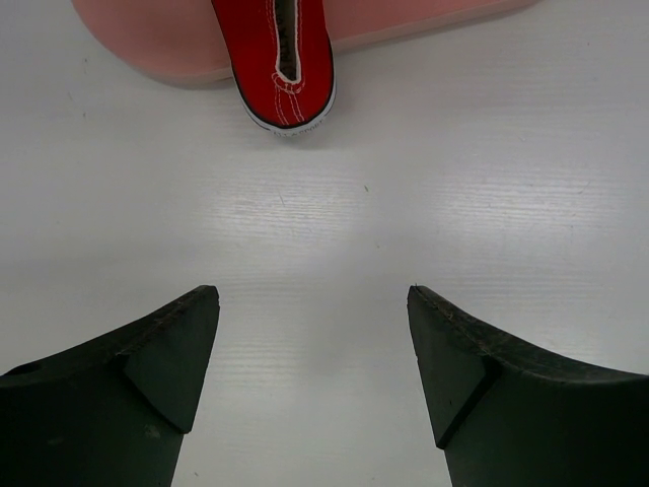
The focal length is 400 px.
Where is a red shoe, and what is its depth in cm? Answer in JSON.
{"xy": [276, 38], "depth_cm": 21.7}
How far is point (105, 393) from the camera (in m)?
0.075
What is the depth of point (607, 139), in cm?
28.7
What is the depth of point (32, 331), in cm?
31.8
